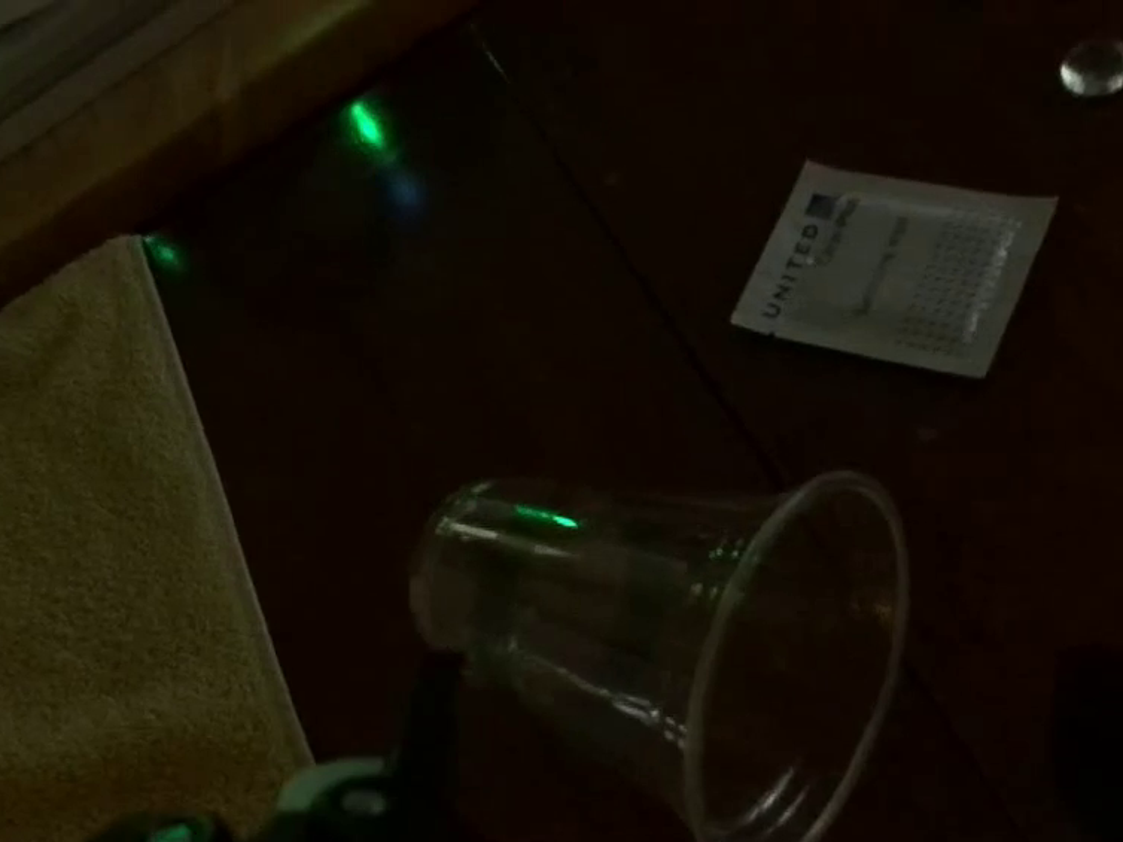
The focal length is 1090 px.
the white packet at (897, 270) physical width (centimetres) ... 7.8
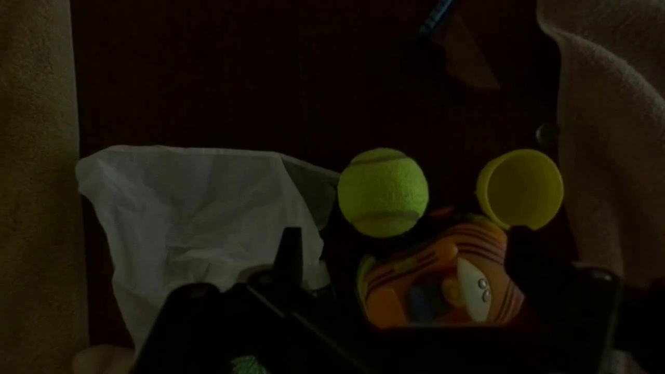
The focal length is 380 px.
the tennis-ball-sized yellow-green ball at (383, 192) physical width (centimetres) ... 6.1
